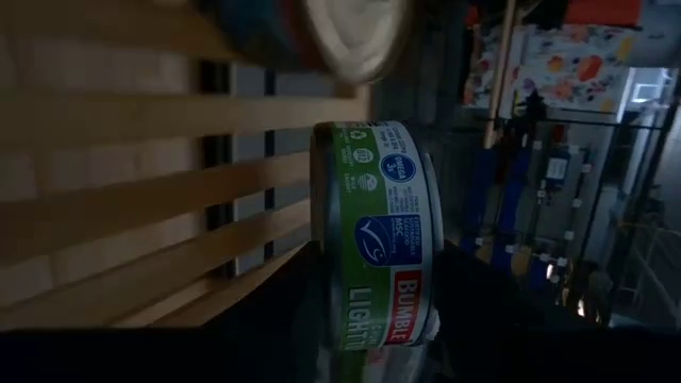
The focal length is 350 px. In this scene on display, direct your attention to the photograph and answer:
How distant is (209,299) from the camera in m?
0.148

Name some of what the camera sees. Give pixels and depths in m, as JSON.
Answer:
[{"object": "green-labelled tin", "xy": [375, 230], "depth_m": 0.092}, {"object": "slats", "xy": [127, 202], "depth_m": 0.110}]

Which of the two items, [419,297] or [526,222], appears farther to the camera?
[526,222]

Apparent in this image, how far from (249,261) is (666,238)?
476.8cm

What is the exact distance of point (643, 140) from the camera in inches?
132.75

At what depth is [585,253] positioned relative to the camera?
4.036m

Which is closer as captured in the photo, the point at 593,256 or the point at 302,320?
the point at 302,320

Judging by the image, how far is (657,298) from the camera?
12.057ft

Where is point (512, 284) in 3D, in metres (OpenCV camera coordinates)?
(0.036, 0.019, 0.073)

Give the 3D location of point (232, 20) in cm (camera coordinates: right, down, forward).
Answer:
(-3.8, -5.9, 11.7)

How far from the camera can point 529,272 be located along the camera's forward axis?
4412mm

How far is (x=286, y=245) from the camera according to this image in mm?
189

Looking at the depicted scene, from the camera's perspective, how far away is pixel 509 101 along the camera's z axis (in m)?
2.334

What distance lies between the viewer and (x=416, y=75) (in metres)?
2.598

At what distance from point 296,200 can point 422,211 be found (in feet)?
0.345

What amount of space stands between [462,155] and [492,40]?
1.194 meters

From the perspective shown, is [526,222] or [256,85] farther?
[526,222]

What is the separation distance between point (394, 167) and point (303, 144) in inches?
3.72
